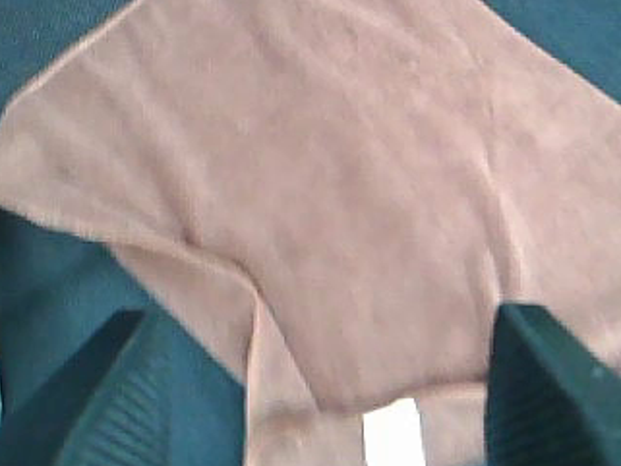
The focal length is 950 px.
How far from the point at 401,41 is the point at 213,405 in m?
0.212

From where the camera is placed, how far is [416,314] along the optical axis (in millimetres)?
485

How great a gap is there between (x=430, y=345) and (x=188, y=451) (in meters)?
0.128

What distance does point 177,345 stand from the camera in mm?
484

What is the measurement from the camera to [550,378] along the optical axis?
97mm

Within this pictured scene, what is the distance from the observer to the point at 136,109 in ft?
1.626

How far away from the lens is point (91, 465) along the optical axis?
90 mm

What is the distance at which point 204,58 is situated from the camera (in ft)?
1.651

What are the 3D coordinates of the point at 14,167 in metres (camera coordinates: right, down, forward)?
(-0.149, -0.034, 0.485)

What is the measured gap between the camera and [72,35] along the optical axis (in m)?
0.506

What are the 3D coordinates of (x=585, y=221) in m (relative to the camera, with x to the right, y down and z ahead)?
(0.142, -0.006, 0.496)

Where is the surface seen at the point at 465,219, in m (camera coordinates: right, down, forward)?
(0.080, -0.007, 0.493)

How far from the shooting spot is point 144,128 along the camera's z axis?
494mm

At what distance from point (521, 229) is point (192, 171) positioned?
172 mm

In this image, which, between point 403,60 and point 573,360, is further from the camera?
point 403,60

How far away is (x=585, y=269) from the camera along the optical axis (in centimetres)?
49.1

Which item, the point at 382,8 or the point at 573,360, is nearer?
the point at 573,360

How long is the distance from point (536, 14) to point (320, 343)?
0.699 ft

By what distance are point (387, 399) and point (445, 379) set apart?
0.030 metres

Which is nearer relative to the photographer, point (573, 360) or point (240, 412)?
point (573, 360)

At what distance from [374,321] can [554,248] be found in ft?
0.329
